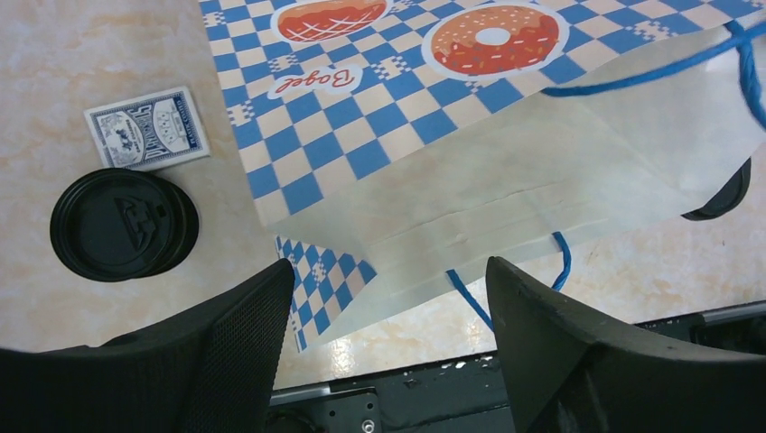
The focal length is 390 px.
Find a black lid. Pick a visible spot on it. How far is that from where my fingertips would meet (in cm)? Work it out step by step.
Where the fingertips would meet: at (389, 267), depth ~ 14.9 cm
Black lid: at (113, 220), depth ~ 32.0 cm
Forward = object depth - fingertip depth = 32.0 - 14.9 = 17.1 cm
Right of the fingertips ~ -22.9 cm
Down from the fingertips ~ -1.6 cm
Total distance = sqrt(forward**2 + right**2 + down**2) = sqrt(17.1**2 + (-22.9)**2 + (-1.6)**2) = 28.6 cm
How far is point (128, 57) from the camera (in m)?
0.36
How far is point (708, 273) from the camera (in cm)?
50.2
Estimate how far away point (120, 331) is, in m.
0.37
